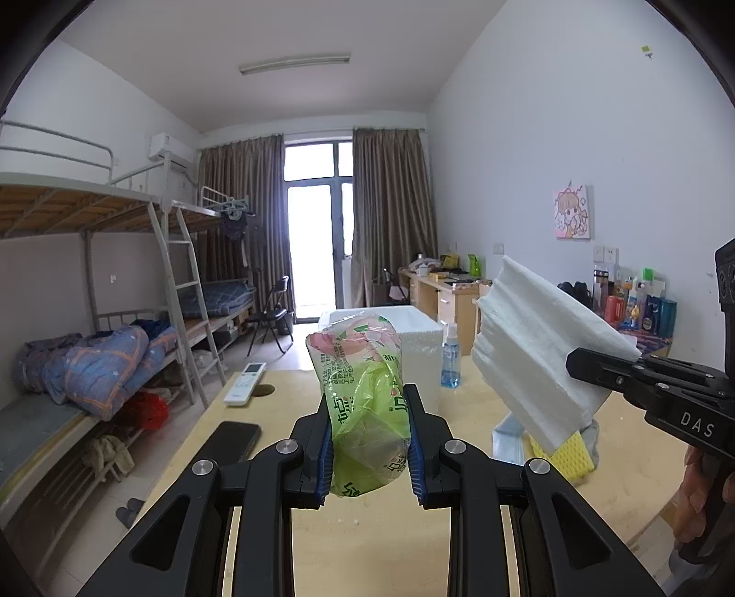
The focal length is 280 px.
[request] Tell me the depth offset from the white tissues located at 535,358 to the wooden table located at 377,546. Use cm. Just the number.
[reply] 5.6
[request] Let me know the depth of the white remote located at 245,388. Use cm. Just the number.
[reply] 51.6
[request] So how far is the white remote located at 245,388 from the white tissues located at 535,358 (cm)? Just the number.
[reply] 51.6
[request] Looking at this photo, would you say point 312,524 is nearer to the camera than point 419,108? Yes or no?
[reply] yes
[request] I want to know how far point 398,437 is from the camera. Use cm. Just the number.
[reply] 8.8
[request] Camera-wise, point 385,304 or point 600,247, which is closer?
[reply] point 600,247
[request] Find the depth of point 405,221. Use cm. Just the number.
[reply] 362.5
